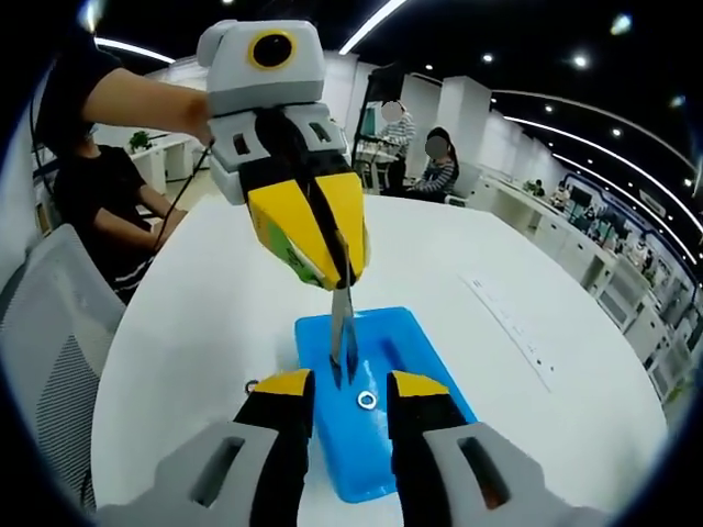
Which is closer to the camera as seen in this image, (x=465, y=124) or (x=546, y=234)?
(x=546, y=234)

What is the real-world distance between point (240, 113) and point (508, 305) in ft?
1.579

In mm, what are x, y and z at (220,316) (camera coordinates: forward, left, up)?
(251, 166, -61)

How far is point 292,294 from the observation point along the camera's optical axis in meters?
0.310

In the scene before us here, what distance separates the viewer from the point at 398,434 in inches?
2.58

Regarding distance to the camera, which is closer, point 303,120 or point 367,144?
point 303,120

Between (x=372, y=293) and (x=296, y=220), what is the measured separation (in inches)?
10.63

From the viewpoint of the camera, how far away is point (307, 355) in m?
0.182

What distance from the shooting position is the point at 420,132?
3853 mm

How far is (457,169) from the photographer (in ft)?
5.921

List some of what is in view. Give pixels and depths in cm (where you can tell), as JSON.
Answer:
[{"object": "tweezers", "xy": [342, 318]}, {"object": "container", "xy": [352, 472]}, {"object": "washer", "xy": [365, 399], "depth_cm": 20.1}]

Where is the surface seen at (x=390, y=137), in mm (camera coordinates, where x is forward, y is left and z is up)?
(1808, -330, 1157)

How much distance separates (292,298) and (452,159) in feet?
6.577

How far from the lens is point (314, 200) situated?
10.0 cm

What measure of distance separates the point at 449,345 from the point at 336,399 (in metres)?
0.166

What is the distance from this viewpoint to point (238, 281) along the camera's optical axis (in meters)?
0.310

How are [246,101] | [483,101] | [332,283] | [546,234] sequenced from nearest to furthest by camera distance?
[332,283], [246,101], [546,234], [483,101]

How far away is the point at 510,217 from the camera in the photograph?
9.057 ft
